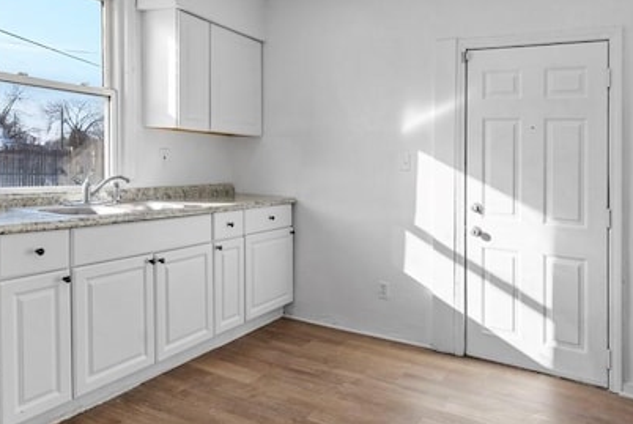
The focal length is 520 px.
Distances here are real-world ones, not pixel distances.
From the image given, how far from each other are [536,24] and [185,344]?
2.71 meters

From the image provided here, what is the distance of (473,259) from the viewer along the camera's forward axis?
10.5 ft

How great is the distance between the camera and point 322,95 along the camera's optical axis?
3691mm

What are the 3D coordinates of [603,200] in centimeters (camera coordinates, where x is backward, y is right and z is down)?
(-284, 156, -6)

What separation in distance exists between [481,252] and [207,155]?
6.70 feet

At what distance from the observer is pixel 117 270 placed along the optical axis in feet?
8.09

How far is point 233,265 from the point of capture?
3.26 metres

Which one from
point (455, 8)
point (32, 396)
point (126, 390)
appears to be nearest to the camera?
point (32, 396)

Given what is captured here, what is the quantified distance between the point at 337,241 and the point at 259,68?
1433 mm

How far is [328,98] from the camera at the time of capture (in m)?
3.67

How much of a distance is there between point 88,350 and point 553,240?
2.50m

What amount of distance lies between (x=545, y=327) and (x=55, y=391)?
2.56 meters

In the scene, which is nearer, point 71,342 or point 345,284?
point 71,342

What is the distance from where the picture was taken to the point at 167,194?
3484mm

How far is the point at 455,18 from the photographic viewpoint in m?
3.20

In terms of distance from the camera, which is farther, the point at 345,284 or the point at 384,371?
the point at 345,284

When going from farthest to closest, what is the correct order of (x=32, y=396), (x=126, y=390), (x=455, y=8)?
(x=455, y=8) → (x=126, y=390) → (x=32, y=396)

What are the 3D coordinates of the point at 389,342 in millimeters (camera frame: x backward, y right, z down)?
(-3480, 487, 866)

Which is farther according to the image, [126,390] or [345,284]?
[345,284]

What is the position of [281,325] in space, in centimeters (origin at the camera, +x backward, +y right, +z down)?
(-377, -26, 82)

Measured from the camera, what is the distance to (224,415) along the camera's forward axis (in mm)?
2442

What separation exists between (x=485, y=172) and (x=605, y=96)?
29.2 inches

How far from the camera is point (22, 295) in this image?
6.83ft
